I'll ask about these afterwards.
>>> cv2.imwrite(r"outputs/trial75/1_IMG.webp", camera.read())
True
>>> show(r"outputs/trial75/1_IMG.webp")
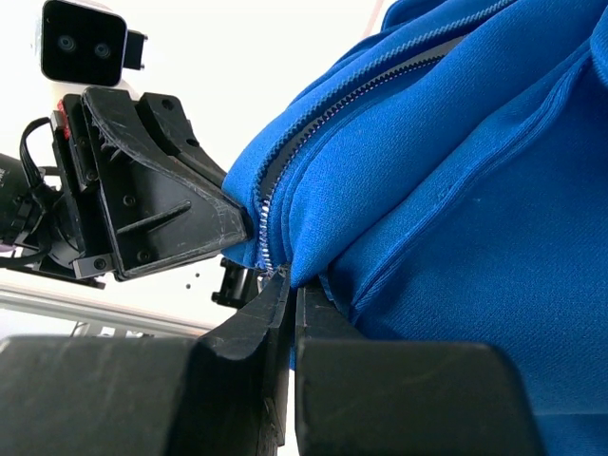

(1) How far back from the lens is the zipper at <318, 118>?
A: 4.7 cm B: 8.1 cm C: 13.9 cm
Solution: C
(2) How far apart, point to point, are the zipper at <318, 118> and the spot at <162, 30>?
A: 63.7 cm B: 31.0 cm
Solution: A
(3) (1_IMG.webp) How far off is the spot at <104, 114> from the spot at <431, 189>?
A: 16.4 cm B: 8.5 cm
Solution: A
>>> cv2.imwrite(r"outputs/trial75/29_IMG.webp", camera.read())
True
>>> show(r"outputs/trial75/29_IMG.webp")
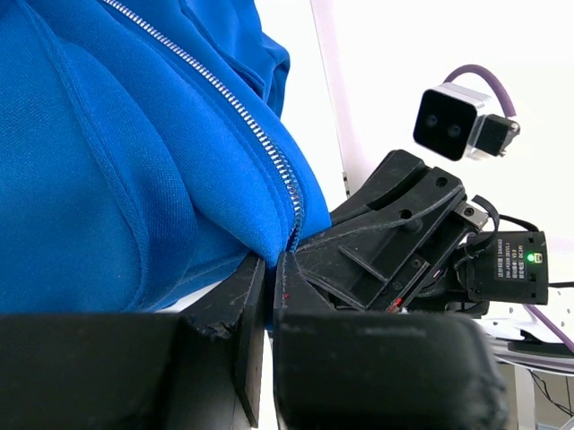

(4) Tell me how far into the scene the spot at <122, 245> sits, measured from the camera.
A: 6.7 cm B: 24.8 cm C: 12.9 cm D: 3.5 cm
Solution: C
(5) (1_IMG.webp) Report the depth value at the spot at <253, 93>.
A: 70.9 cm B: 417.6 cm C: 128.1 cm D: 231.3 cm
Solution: A
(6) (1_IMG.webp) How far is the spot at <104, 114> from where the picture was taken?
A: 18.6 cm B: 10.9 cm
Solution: A
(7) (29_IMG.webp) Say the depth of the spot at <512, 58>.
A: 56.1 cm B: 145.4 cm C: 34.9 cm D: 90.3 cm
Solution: A
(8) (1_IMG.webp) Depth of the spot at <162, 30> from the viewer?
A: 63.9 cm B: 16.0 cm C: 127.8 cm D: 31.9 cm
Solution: A
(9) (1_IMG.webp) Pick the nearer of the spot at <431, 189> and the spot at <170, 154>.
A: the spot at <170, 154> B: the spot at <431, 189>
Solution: B
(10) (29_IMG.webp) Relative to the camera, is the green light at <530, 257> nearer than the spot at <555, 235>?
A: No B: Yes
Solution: B
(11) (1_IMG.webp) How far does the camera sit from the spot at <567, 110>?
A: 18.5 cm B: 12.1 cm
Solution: B
